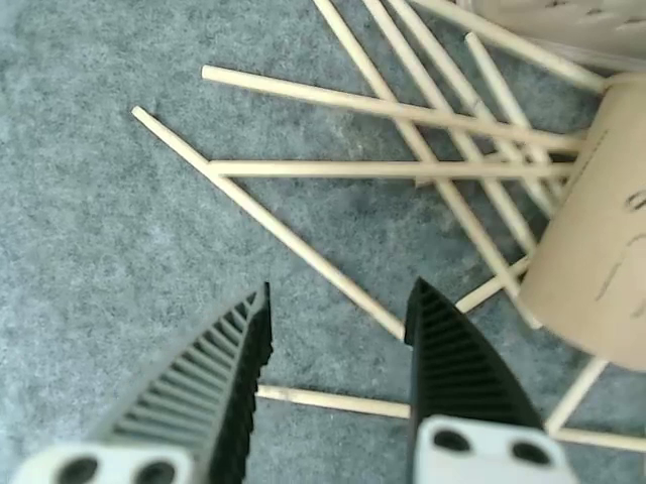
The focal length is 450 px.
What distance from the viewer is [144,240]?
195 millimetres

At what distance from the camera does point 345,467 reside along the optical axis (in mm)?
202

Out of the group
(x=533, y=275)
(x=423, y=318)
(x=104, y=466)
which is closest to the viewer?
(x=104, y=466)

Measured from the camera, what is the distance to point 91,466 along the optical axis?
7.2 cm

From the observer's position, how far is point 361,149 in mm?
191

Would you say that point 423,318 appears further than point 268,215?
No

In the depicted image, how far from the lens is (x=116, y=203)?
0.193m

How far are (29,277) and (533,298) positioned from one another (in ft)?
0.666

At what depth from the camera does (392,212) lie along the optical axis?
0.193m

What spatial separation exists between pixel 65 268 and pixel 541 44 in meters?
0.220

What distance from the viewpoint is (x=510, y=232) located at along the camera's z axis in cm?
19.3

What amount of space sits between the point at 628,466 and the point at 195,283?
0.681 ft

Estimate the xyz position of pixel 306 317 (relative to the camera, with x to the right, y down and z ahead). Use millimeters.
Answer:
(-7, 31, 197)

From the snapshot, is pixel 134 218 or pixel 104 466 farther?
pixel 134 218

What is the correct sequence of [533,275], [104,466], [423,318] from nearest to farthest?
1. [104,466]
2. [423,318]
3. [533,275]

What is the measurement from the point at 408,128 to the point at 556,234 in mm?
71

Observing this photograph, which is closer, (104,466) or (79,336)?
(104,466)

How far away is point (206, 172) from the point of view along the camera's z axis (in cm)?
19.1

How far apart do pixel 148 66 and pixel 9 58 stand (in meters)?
0.059

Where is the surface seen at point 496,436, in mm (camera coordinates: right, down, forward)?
(29, 32, 77)

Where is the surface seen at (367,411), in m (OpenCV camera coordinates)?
(0.020, 0.072, 0.197)

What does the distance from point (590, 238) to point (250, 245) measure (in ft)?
0.413

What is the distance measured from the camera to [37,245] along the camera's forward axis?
0.195 meters
